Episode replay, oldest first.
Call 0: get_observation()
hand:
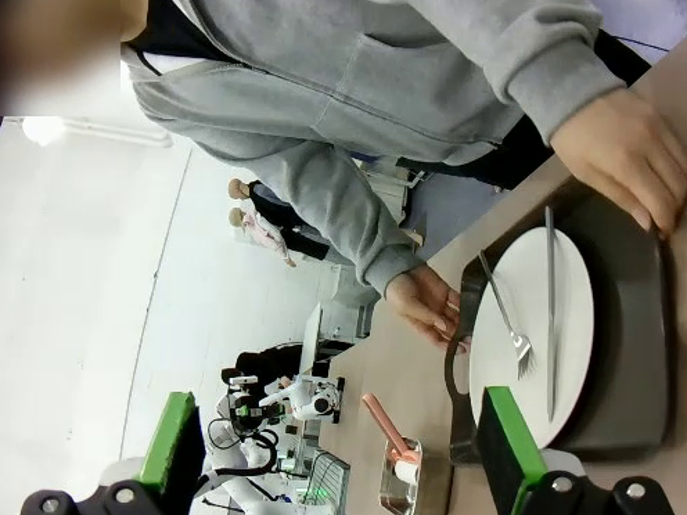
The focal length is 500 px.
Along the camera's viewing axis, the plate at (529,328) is 54 centimetres out.
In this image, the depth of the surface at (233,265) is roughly 513 centimetres.
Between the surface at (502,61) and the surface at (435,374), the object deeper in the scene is the surface at (435,374).
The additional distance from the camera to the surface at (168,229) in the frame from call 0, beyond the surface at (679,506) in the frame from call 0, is 467 centimetres.
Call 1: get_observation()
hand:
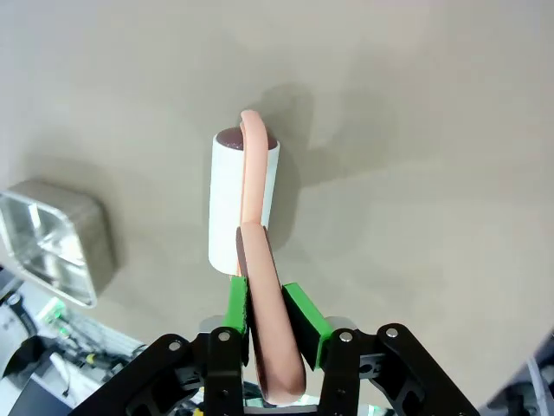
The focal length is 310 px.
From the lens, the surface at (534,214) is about 20 centimetres away.
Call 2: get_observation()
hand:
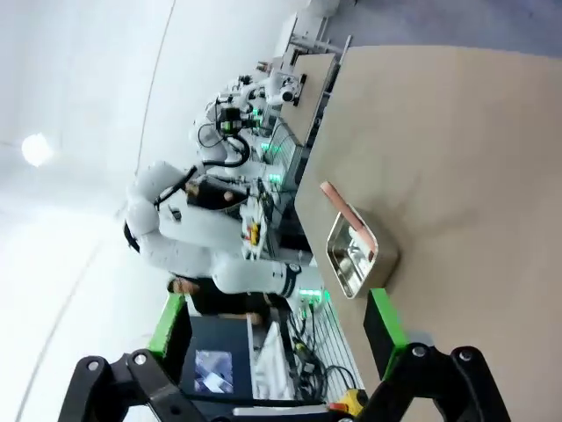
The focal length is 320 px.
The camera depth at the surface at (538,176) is 28 centimetres.
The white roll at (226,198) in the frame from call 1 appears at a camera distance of 19 centimetres.
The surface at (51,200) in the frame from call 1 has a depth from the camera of 27 centimetres.
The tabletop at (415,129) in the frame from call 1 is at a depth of 20 centimetres.
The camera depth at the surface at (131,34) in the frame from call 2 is 358 centimetres.
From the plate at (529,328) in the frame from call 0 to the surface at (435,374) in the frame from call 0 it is 32 centimetres.
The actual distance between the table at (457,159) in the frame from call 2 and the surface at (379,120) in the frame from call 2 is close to 29 centimetres.
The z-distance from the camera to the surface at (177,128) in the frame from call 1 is 24 centimetres.
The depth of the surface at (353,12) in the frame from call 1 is 17 centimetres.
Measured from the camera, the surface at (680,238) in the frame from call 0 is 34 centimetres away.
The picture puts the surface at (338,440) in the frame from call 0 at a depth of 243 centimetres.
